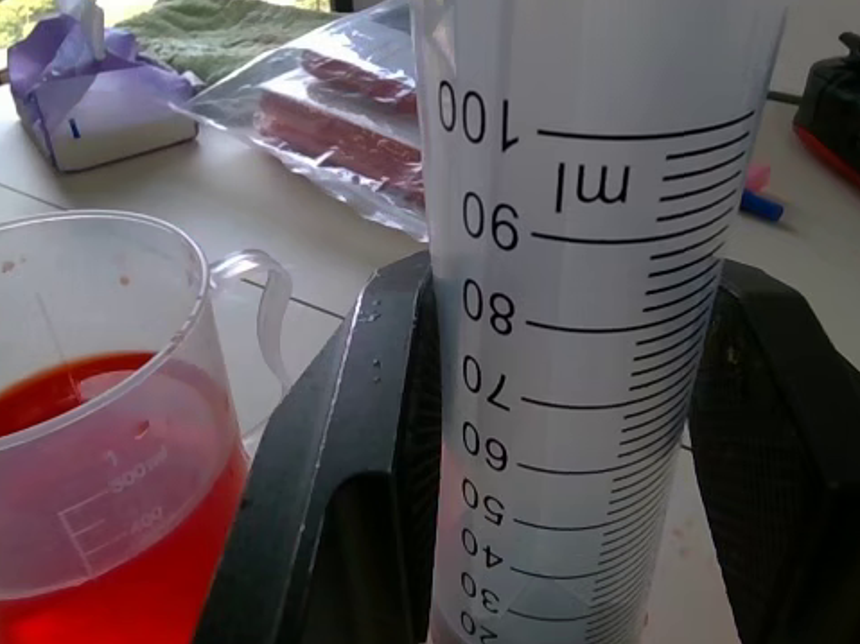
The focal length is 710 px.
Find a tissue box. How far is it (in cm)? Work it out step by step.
Position in the image: (92, 101)
Endpoints: (28, 34), (149, 150)
Size in pixels = sqrt((149 - 28)**2 + (150 - 34)**2) = 168 px
True size ~ 11.5 cm
Depth = focal length * true size / size in pixels = 710 * 11.5 / 168 = 48.6 cm
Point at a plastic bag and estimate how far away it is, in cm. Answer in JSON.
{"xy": [324, 101], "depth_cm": 43.9}
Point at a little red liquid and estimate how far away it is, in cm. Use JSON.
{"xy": [29, 630], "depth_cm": 17.7}
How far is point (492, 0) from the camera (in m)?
0.060
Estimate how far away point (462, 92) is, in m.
0.065
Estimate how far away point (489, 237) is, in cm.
6.9
